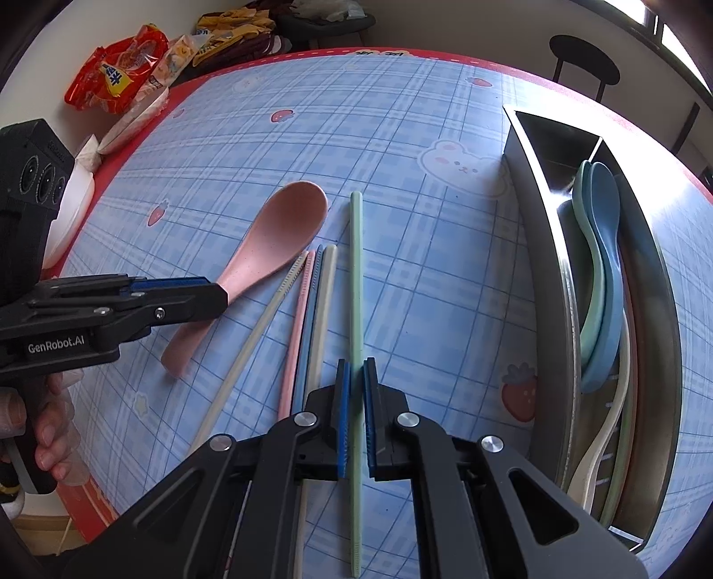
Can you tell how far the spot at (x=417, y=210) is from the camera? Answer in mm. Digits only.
159
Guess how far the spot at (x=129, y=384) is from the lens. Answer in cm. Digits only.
14.8
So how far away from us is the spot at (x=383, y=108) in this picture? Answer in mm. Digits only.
208
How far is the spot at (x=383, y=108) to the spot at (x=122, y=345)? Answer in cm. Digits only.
30.7
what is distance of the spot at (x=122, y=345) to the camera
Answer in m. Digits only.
0.161
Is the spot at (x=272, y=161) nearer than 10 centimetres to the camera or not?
No
